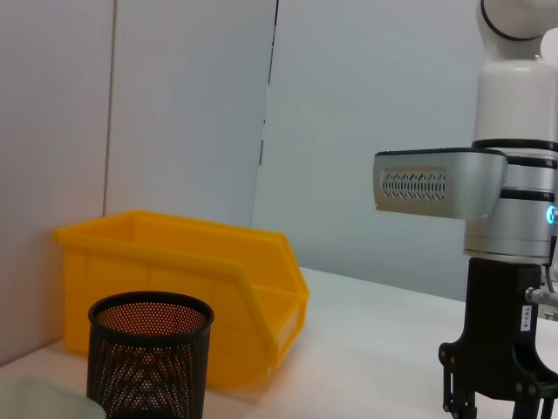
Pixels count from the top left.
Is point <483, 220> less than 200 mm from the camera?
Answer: No
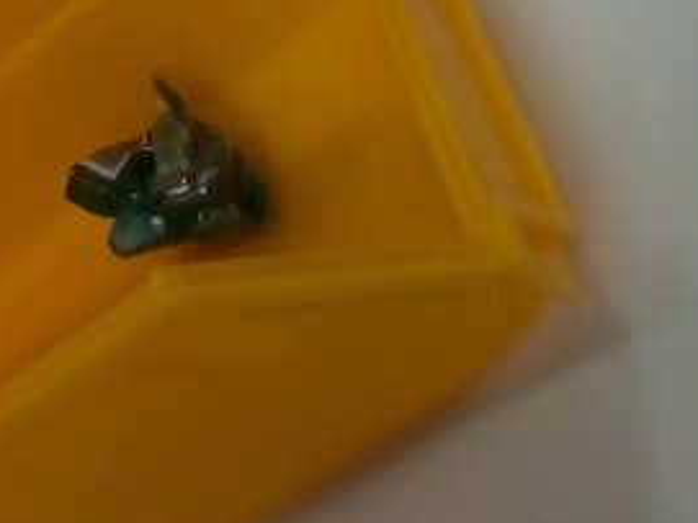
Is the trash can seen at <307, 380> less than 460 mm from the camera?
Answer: Yes
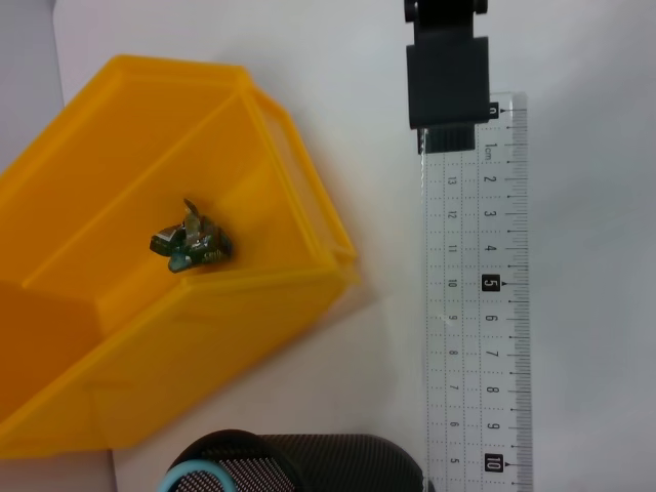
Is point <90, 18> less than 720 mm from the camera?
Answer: Yes
